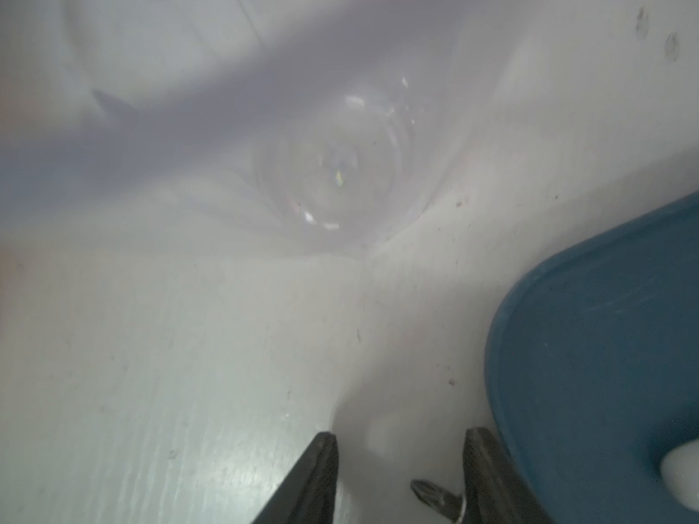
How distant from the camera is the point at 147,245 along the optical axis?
110mm

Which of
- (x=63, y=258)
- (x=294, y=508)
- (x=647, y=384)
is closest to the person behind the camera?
(x=294, y=508)

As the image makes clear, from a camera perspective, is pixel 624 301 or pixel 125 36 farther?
pixel 125 36

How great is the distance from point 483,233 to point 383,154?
44mm

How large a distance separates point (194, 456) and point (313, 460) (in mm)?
52

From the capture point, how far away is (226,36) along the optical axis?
11.5 centimetres

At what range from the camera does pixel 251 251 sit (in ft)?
0.353

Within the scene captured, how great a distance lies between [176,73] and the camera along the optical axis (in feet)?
0.379

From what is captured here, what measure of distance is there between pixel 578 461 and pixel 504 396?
3.1cm

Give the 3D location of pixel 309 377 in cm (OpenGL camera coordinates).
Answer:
(-1.4, -3.7, -10.2)

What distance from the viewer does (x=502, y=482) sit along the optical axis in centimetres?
6.3

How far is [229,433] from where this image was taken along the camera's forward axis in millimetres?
103

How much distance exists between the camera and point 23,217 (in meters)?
0.115

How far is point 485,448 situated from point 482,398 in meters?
0.021

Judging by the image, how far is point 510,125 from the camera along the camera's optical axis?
0.342ft

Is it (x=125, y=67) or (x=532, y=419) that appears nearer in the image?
(x=532, y=419)

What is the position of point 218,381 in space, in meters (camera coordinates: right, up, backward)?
(-0.045, -0.039, -0.105)

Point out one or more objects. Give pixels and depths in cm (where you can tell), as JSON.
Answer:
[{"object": "dark-blue board", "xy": [621, 340], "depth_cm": 9.1}, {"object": "clear glass", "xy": [340, 167]}]
